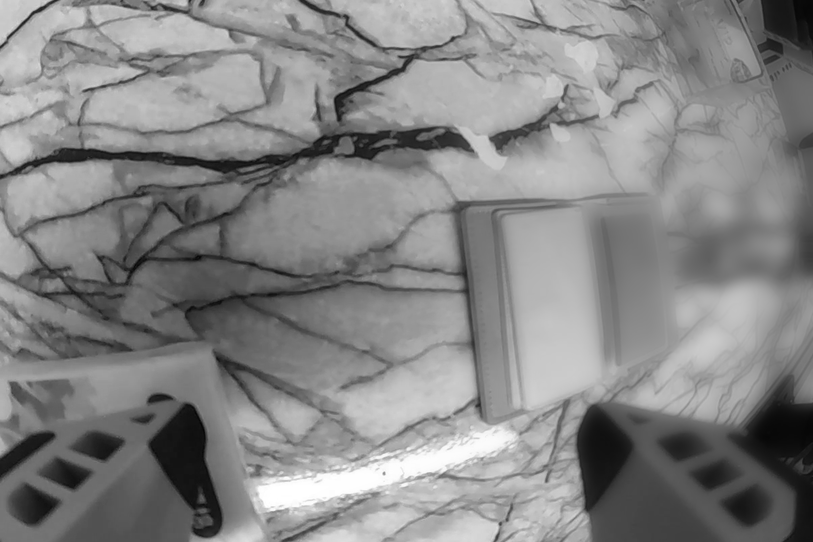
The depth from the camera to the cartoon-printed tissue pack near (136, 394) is 4 in.
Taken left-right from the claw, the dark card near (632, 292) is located 6 in to the right.
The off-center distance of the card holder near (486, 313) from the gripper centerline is 2 in to the right.
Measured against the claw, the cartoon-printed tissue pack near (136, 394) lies left.
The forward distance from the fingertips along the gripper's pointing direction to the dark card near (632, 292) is 5 in.
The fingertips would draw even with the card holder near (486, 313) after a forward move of 4 in.
